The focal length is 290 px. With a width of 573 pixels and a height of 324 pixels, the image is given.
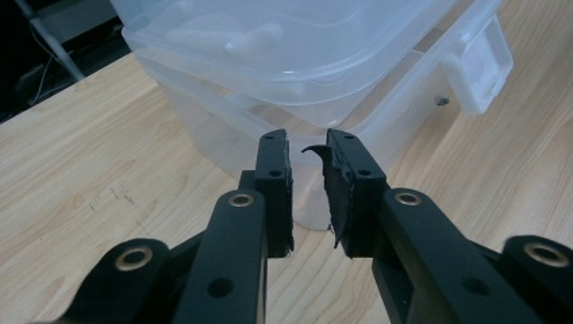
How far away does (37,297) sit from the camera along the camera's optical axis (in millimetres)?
210

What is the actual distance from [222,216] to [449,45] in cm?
18.4

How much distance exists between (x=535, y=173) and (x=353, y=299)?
17.6 centimetres

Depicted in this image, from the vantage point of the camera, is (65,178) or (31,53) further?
(31,53)

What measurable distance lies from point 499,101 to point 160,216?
326mm

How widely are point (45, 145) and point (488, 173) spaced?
0.427 m

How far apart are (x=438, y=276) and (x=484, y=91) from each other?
0.205m

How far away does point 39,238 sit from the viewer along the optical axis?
240mm

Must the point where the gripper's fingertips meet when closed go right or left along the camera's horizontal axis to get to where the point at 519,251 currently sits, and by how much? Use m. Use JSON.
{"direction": "right", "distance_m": 0.037}

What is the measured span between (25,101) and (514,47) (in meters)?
1.940

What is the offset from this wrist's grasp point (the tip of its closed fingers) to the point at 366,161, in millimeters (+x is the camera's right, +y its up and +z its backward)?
(15, 2, 22)

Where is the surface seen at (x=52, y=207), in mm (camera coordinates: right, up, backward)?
(-209, -40, -259)

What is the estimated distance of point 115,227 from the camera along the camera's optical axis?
0.785 feet

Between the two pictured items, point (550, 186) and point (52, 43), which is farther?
point (52, 43)

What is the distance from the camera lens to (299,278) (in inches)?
7.85

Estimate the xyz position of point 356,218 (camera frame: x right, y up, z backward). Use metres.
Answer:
(0.020, -0.016, -0.085)

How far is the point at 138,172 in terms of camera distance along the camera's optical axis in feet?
0.897

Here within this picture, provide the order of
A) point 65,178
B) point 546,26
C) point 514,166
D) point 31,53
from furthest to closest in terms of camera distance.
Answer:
point 31,53 → point 546,26 → point 65,178 → point 514,166

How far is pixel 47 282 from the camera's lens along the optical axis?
0.216 meters

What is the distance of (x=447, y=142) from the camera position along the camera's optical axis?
25.5cm

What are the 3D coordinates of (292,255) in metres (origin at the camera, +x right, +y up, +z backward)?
(0.004, -0.067, -0.209)

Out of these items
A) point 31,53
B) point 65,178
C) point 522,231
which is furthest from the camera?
point 31,53

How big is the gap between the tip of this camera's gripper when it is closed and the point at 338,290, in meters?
0.118

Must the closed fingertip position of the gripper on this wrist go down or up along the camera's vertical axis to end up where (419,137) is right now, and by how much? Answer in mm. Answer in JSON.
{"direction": "up", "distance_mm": 25}

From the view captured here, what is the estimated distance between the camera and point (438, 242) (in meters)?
0.060

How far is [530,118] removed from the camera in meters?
0.262

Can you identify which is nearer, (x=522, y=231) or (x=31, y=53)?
(x=522, y=231)
